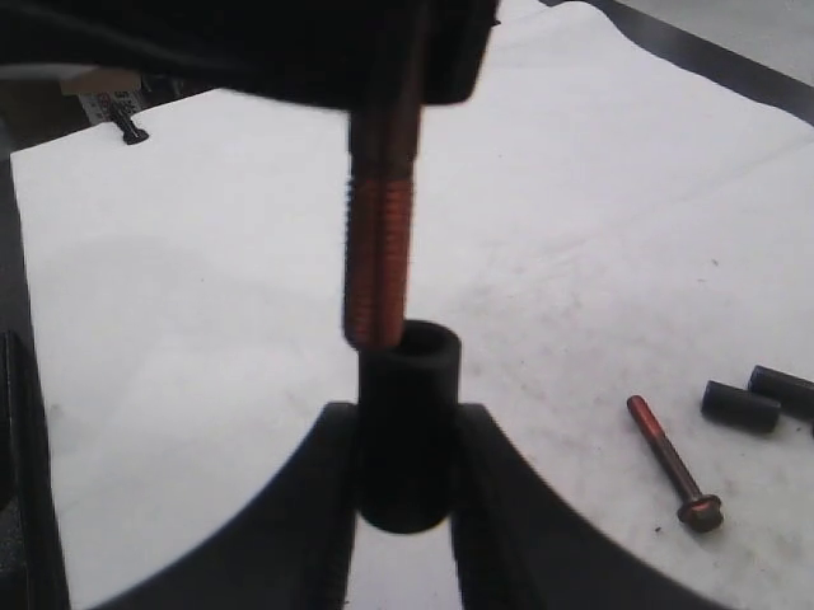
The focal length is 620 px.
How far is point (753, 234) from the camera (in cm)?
43.1
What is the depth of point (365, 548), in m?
0.301
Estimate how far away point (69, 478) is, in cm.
34.5
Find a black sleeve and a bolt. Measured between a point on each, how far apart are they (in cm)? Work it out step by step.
Black sleeve: at (407, 421), depth: about 10.3 cm
Bolt: at (673, 464), depth: about 30.7 cm
Offset in the image plane: about 14.7 cm
Depth offset = 30.7 - 10.3 = 20.4 cm
Total distance = sqrt(offset in the image plane^2 + depth offset^2) = sqrt(14.7^2 + 20.4^2) = 25.1 cm
